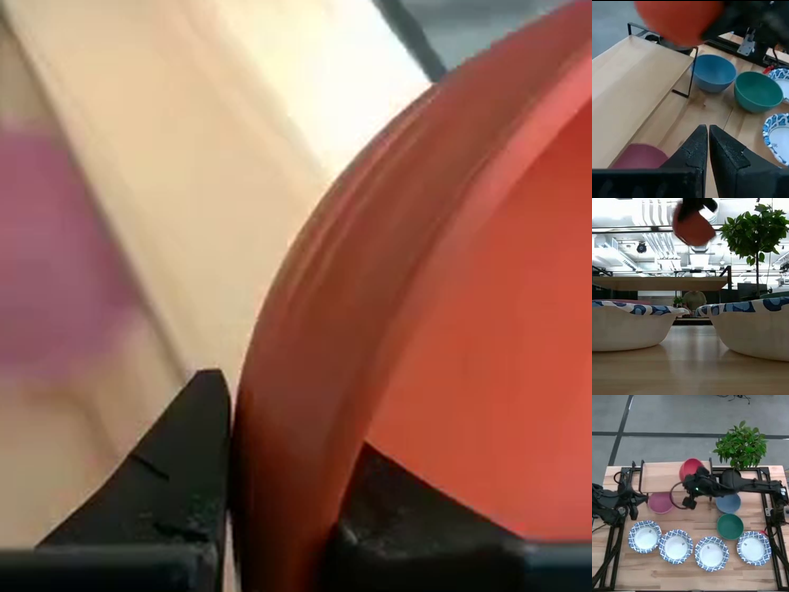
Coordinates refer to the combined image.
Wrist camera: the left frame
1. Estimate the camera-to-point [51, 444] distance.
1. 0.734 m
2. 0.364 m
2
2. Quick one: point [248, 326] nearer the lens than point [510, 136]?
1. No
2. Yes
1
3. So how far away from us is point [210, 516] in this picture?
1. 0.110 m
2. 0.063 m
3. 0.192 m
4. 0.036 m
2
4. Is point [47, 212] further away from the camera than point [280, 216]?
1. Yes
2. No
1
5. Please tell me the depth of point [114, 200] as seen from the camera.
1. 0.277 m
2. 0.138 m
1
